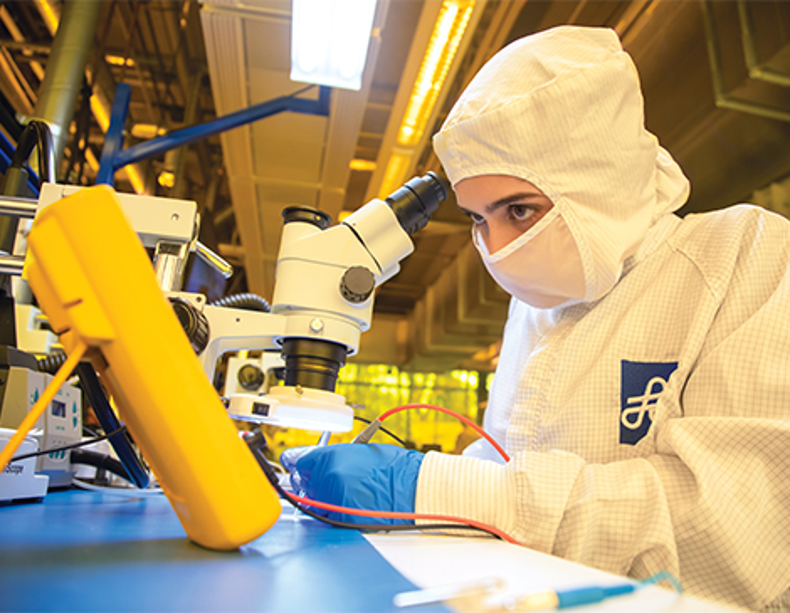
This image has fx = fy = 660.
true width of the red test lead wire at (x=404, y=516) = 0.004 m.
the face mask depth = 0.797 m.
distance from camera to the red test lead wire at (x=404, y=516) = 0.539 m.
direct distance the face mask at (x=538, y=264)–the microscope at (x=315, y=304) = 0.300 m.
